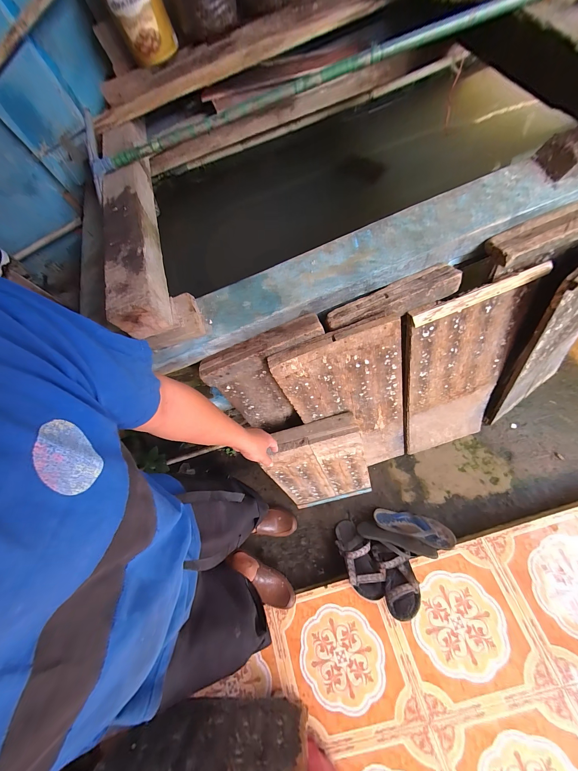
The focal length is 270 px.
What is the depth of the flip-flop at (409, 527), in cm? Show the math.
Edges: (374, 511), (456, 543)
True size ≈ 33.7 cm
Size in the image = √((456 - 374)² + (543 - 511)²) = 88 px
Distance = focal length · true size / size in the image = 270 · 33.7 / 88 = 103.4 cm
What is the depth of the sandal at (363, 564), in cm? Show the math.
Edges: (339, 522), (379, 600)
True size ≈ 32.5 cm
Size in the image = √((379 - 339)² + (600 - 522)²) = 88 px
Distance = focal length · true size / size in the image = 270 · 32.5 / 88 = 99.7 cm
